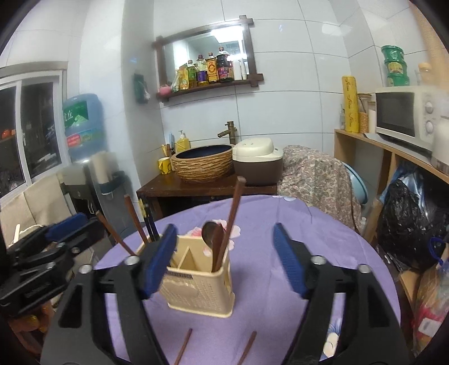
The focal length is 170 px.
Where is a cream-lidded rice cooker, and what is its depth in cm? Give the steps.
Pixel: (256, 160)
Opposite edges: (233, 161), (282, 161)
Size in the image = 282 - 233 = 49 px
True size ≈ 21.9 cm
Depth = focal length · true size / size in the image = 170 · 21.9 / 49 = 76.0 cm
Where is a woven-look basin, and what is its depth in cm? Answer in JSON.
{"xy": [204, 164], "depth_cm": 83.5}
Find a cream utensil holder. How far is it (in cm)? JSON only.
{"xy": [189, 287], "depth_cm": 20.9}
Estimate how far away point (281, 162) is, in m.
0.75
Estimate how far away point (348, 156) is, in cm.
103.5
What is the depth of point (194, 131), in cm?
121.4
